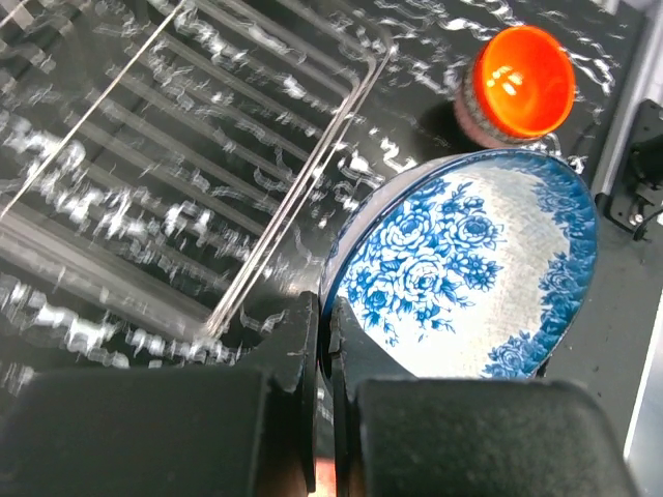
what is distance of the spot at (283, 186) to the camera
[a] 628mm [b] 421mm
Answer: b
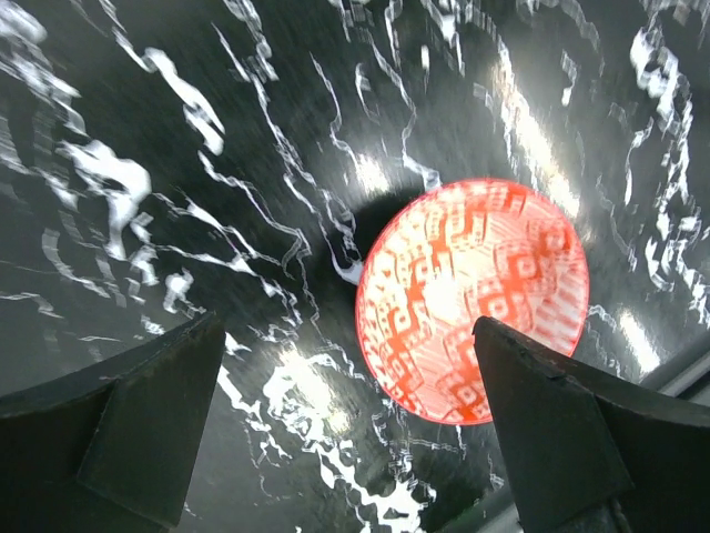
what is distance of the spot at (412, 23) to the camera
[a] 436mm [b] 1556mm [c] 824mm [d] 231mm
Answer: d
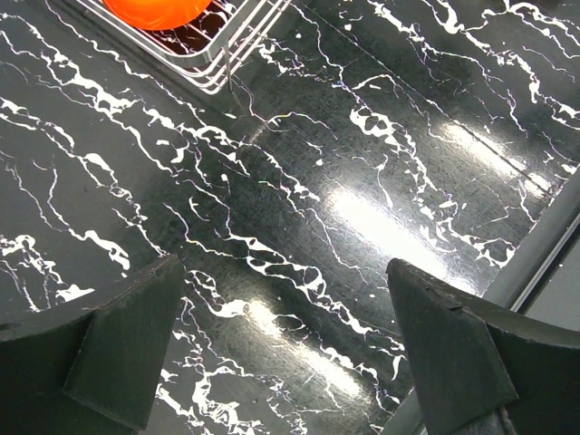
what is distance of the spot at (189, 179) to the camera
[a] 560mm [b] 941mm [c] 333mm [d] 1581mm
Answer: c
